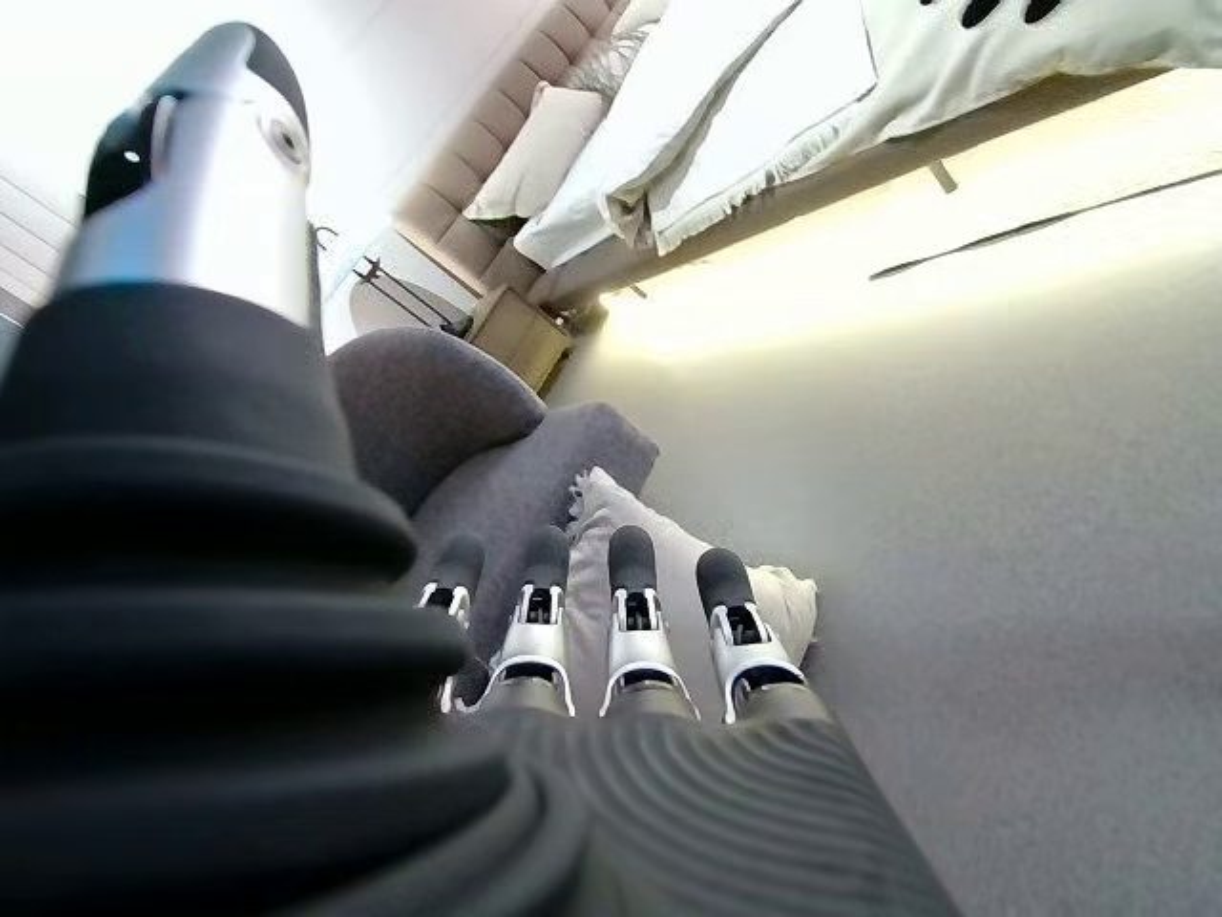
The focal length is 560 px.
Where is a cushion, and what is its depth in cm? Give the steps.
Pixel: (566, 115)
Edge pixels: (501, 218), (578, 90)
Span in pixels = √((578 - 501)² + (218 - 90)²) = 149 px
Actual span ≈ 61.5 cm
Depth = focal length · actual span / span in pixels = 560 · 61.5 / 149 = 231.1 cm
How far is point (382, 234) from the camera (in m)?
2.199
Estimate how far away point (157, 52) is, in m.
1.719
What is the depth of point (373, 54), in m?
2.133
